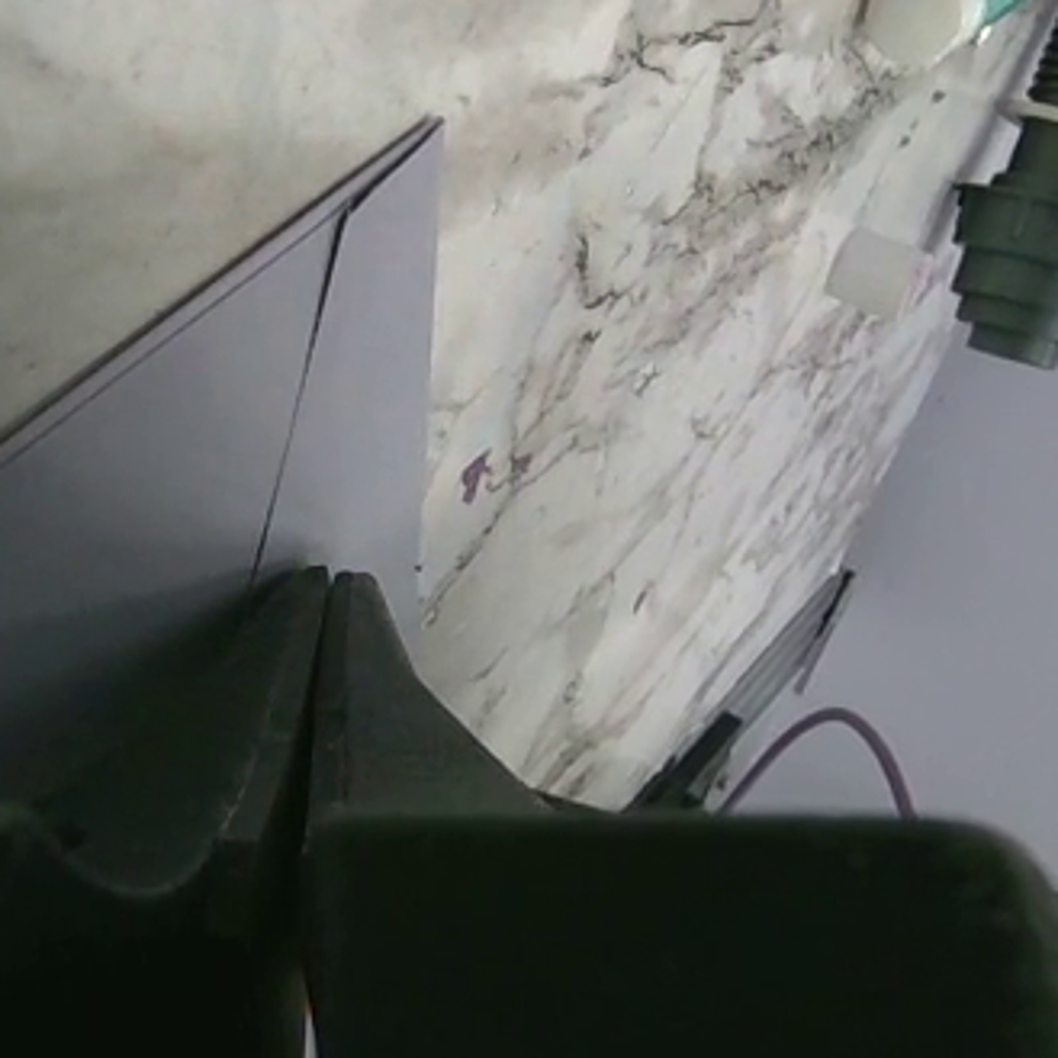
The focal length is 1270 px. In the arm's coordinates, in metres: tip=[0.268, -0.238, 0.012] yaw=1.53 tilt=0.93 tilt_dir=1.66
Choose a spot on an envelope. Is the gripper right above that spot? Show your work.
Envelope: at (82, 522)
Where the gripper would land: (293, 581)
Gap right in the picture ≈ -0.028 m
Gap up in the picture ≈ 0.036 m
Picture right, in the arm's axes = (cos(yaw), sin(yaw)) = (cos(1.53), sin(1.53)) = (0.041, 0.999)
Picture up, in the arm's axes = (-sin(yaw), cos(yaw)) = (-0.999, 0.041)
Move = gap right × picture right + gap up × picture up = -0.028 × (0.041, 0.999) + 0.036 × (-0.999, 0.041) = (-0.037, -0.026) m
New position = tip + move = (0.268, -0.238) + (-0.037, -0.026) = (0.231, -0.264) m
Length of the move = √((-0.037)² + (-0.026)²) = 0.045 m
Lined up (within 0.02 m)? 0.045 ≥ 0.02, so no
